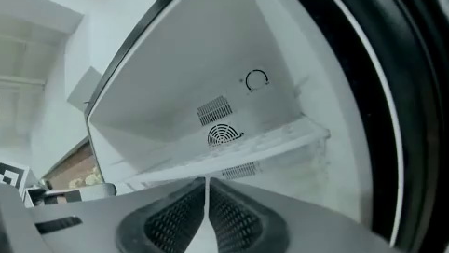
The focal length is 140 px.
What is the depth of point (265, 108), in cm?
26.7
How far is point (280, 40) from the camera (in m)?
0.110
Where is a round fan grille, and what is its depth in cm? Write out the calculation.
Pixel: (222, 133)
Edges: (207, 137), (235, 129)
Apparent span = √((235 - 207)² + (137 - 129)²) = 29 px
True span ≈ 6.9 cm
Depth = focal length × true span / apparent span = 140 × 6.9 / 29 = 33.3 cm
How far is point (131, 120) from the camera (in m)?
0.307
